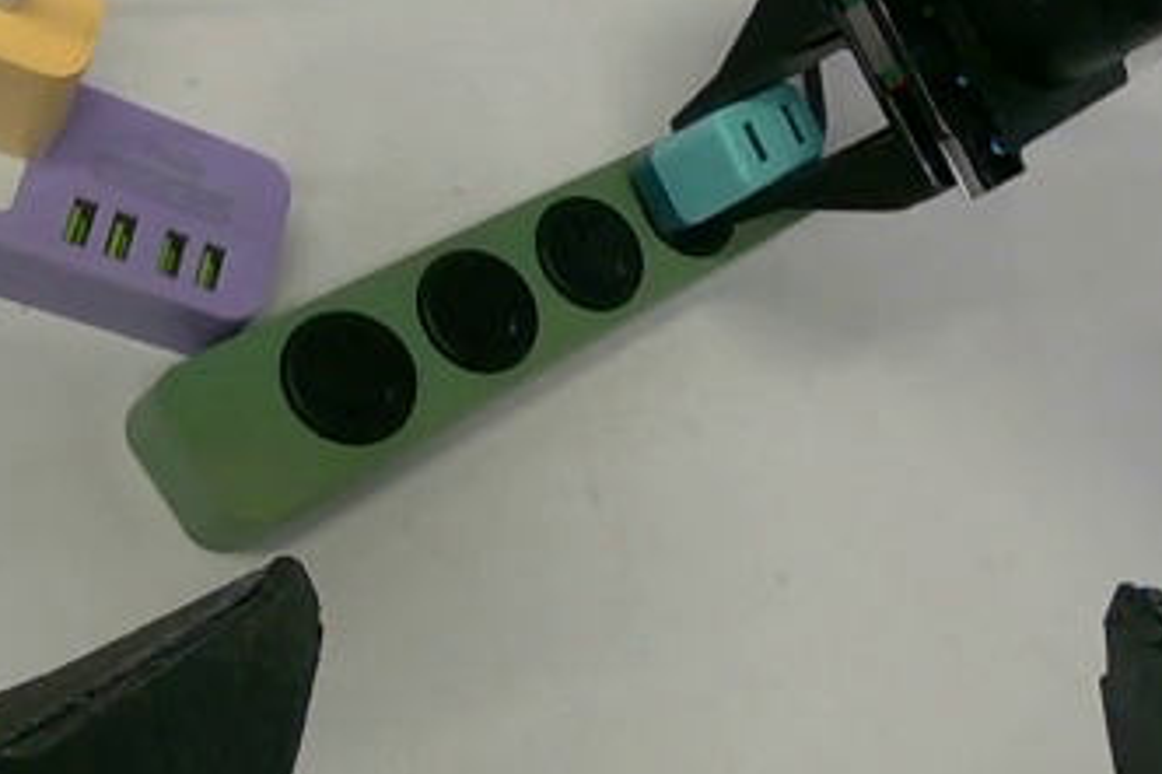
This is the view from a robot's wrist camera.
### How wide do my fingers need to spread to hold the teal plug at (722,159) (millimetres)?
around 25mm

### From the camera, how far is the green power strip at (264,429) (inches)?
around 13.5in

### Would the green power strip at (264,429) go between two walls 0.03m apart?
no

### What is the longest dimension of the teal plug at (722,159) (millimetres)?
around 60mm

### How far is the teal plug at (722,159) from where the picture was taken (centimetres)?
around 40.2cm

